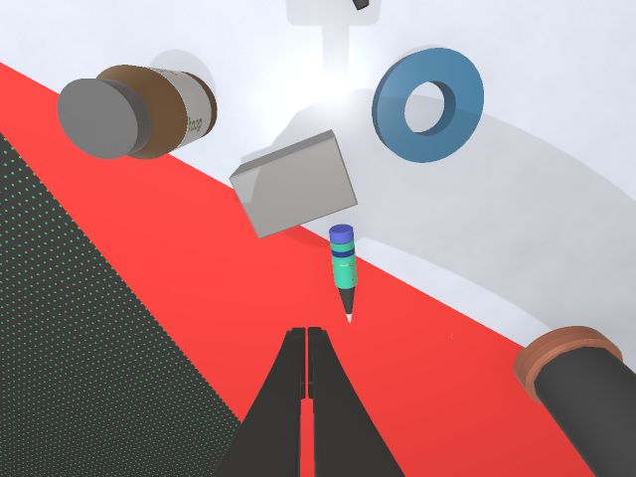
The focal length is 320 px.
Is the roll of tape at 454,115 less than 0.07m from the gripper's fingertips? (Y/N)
N.
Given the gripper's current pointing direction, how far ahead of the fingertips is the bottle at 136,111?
0.031m.
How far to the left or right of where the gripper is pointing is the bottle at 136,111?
Approximately 0.066m to the left.
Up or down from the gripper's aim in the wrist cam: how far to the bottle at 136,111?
Offset is 0.088m up.
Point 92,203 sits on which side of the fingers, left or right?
Hmm, left.
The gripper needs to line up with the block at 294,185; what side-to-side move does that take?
Just about 0.007m to the left.
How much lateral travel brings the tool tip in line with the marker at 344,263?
Best guess: 0.029m to the right.
